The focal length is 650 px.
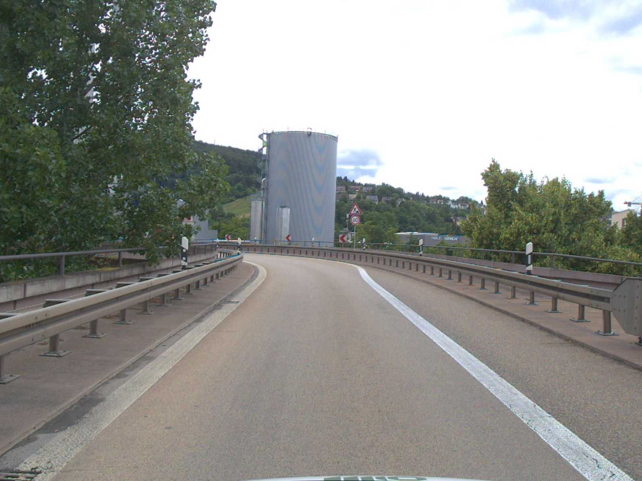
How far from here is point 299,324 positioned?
11365mm

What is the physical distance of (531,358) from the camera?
8.29 meters

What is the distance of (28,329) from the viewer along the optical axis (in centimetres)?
601

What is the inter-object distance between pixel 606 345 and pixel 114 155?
39.1 feet

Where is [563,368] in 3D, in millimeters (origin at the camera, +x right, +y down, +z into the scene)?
(2906, 1456, 7673)

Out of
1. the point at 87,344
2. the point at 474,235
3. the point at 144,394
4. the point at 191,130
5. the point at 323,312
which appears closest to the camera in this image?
the point at 144,394

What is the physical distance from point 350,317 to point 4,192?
6.29m

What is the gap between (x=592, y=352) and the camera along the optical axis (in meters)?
8.71

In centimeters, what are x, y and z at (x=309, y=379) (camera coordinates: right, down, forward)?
(-12, 144, 705)

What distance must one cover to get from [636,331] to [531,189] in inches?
824

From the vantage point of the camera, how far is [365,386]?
669 centimetres

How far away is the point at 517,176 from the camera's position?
100ft

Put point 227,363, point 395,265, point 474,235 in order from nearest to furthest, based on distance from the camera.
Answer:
1. point 227,363
2. point 474,235
3. point 395,265

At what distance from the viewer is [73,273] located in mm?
12217

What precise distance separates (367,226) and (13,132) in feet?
102

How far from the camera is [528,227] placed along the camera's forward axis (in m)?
27.4

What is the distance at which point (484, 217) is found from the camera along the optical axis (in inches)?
1284

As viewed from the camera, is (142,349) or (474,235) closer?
(142,349)

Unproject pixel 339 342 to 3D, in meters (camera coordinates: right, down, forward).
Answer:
(0.27, 1.43, 9.54)

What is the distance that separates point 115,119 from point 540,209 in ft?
69.7

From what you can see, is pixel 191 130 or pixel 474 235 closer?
pixel 191 130

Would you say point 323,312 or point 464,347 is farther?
point 323,312

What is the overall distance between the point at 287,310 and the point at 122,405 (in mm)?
7949
